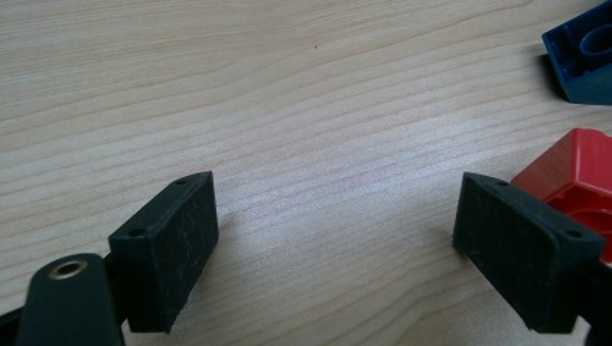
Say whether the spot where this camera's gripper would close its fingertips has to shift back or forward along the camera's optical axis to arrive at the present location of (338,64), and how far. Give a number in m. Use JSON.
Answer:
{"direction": "forward", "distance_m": 0.027}

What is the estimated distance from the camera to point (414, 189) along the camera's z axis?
111mm

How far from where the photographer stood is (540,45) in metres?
0.147

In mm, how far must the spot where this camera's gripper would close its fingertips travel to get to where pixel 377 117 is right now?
38

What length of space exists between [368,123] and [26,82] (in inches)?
5.82

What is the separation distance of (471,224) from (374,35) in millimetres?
106

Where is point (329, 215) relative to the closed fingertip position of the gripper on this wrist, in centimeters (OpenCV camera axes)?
(-0.2, 0.7, -0.7)

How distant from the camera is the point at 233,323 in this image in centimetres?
9.1

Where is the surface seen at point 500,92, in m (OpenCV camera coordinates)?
(0.083, -0.034, 0.133)

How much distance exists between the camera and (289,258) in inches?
3.93

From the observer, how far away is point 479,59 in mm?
143

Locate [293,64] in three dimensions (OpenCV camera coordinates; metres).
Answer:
(-0.006, -0.049, 0.141)

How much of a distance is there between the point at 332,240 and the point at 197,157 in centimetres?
5.9

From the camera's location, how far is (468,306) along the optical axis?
0.093 meters

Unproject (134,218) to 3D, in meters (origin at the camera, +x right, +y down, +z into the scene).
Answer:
(-0.035, 0.009, 0.063)

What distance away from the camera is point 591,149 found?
81 mm

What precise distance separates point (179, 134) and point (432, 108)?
10.2 cm

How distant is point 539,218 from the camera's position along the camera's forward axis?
0.062 metres

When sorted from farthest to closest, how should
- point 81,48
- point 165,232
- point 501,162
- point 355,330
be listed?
point 81,48 > point 501,162 > point 355,330 > point 165,232

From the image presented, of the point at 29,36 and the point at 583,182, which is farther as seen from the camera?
the point at 29,36

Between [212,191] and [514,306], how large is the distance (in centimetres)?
7.7

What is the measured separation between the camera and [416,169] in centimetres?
11.5

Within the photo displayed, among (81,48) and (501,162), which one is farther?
(81,48)

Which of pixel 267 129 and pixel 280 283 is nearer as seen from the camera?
pixel 280 283

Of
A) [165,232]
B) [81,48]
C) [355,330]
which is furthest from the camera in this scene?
[81,48]

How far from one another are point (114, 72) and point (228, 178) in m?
0.078

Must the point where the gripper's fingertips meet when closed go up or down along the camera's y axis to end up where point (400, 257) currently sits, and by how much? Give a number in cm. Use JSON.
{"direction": "down", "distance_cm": 1.9}
